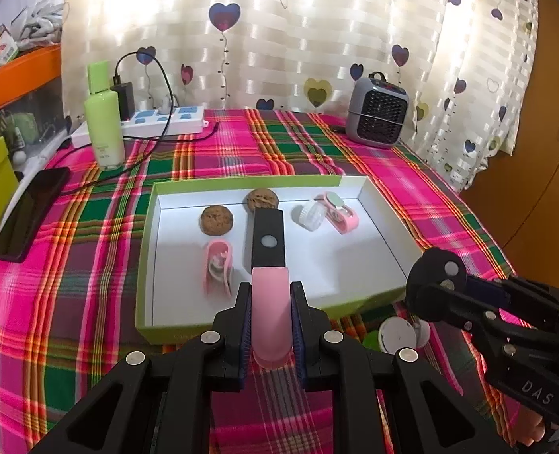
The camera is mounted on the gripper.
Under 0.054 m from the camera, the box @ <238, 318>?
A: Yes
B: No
B: No
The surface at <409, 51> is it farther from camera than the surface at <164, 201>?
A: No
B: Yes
B: Yes
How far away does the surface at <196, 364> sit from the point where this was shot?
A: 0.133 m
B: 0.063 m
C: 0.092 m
B: 0.063 m
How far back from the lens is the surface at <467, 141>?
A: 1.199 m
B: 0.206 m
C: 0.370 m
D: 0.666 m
D: 0.666 m
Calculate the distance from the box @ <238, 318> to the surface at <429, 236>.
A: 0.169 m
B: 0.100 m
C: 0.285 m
C: 0.285 m
